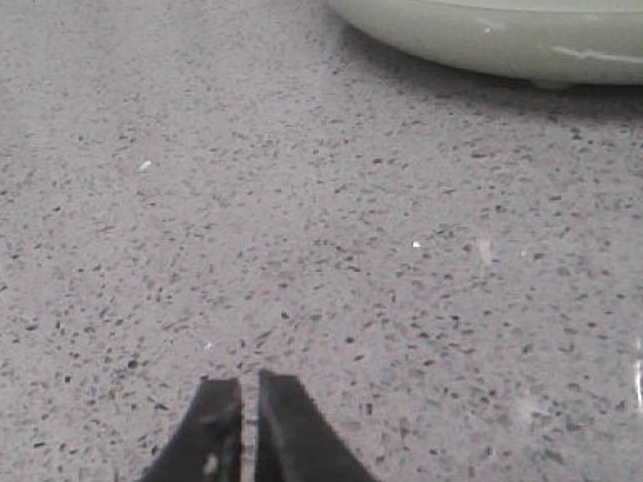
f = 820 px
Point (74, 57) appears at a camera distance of 36.5cm.
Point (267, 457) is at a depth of 9.2cm.
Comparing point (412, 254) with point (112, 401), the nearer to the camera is point (112, 401).
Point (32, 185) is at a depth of 27.2cm.
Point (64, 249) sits 23.9cm from the camera.
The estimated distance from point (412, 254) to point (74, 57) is 21.7cm.
